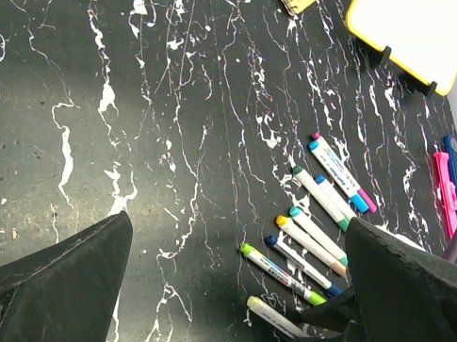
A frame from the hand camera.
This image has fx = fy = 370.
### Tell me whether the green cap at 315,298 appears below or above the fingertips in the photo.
below

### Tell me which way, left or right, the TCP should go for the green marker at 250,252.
right

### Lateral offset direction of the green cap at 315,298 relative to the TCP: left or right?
right

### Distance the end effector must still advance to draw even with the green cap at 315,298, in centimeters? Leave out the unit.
7.5

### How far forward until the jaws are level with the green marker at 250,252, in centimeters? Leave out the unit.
9.6

